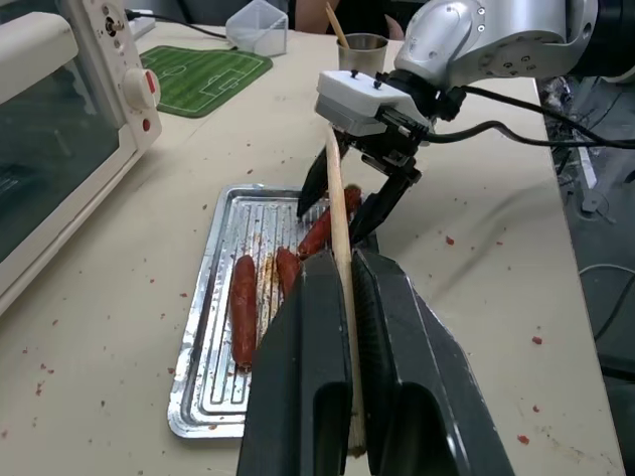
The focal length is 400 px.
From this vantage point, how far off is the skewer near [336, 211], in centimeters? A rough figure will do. 12
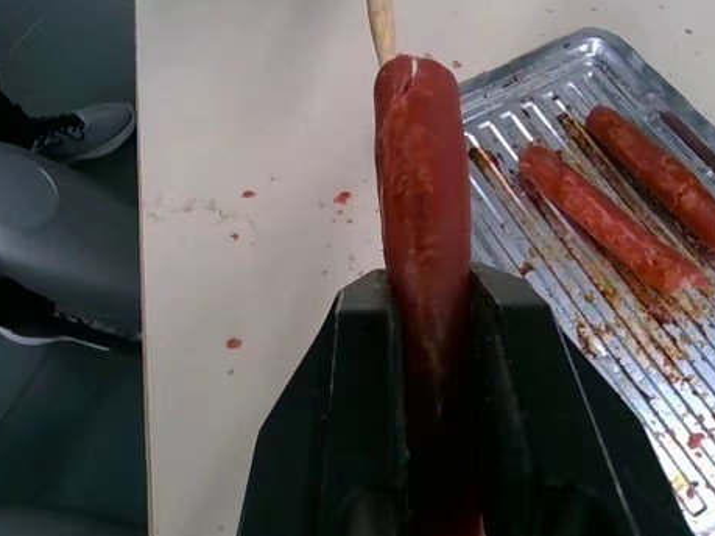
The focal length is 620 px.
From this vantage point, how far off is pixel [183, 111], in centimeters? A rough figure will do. 32
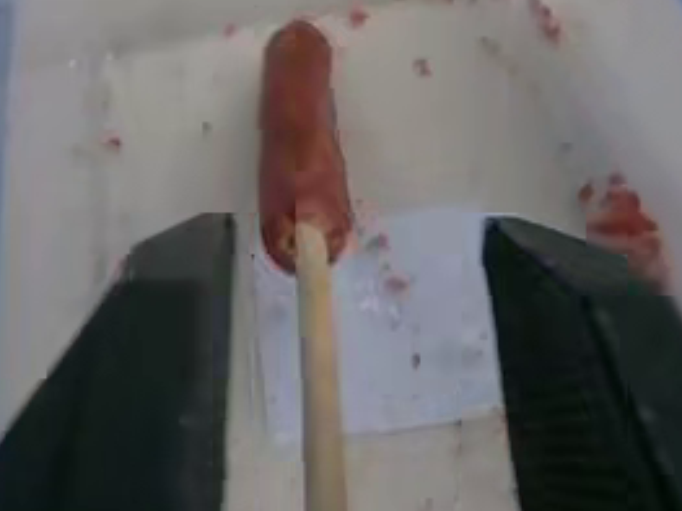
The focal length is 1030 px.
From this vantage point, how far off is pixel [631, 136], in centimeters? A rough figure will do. 24
